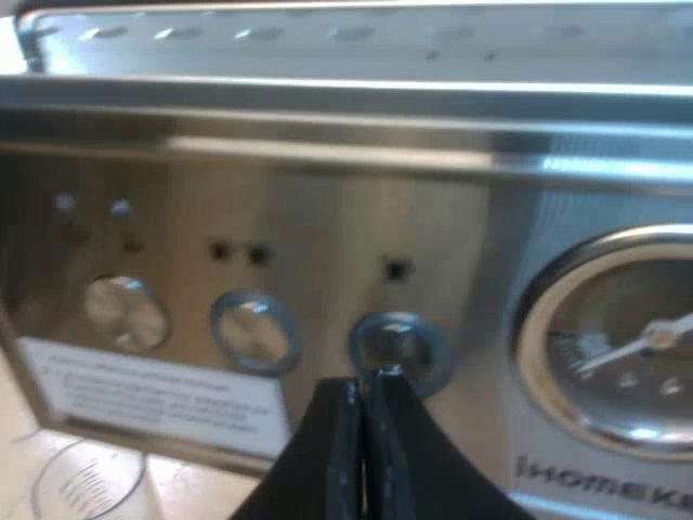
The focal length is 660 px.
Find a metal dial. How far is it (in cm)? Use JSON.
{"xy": [125, 311], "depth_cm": 14.3}
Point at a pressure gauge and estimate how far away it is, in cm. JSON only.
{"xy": [628, 336], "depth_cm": 11.0}
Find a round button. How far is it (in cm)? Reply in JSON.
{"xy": [399, 352], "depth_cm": 12.5}
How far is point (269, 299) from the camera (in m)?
0.13
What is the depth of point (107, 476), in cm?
32.6
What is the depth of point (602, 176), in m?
0.10
